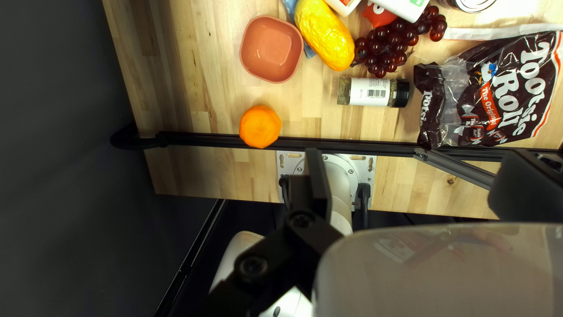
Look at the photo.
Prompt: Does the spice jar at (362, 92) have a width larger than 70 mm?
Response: no

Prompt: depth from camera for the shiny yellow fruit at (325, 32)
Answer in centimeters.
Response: 43.7 cm

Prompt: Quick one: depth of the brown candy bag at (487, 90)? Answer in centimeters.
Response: 44.6 cm

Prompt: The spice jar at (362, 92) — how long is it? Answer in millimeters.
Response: 107 mm

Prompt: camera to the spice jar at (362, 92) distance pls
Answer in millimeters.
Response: 473 mm

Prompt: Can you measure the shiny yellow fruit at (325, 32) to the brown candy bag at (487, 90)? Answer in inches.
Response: 9.7 in

